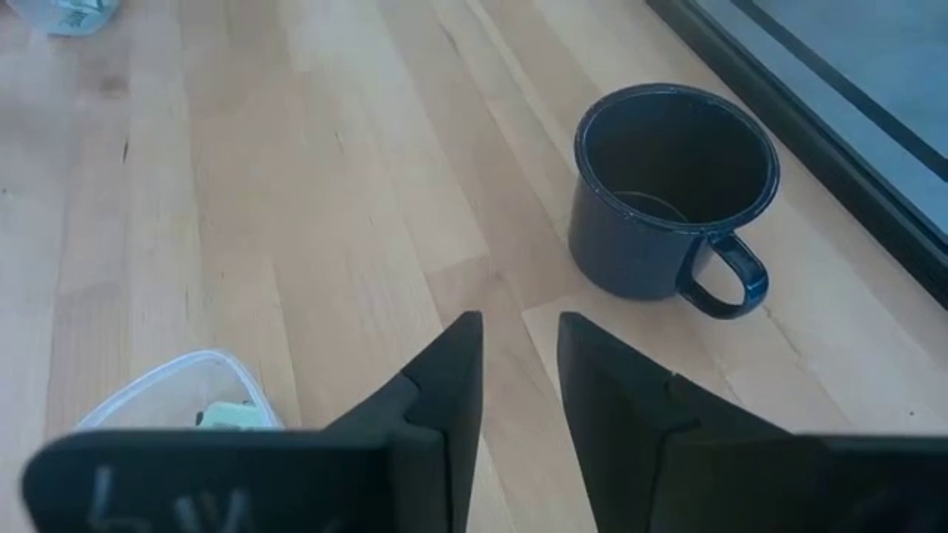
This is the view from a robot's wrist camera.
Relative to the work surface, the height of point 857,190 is 0.016 m.
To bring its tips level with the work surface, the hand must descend 0.172 m.
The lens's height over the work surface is 0.276 m.
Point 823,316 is 0.000 m above the work surface.
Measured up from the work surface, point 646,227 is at 0.077 m.
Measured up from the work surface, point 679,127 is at 0.067 m.
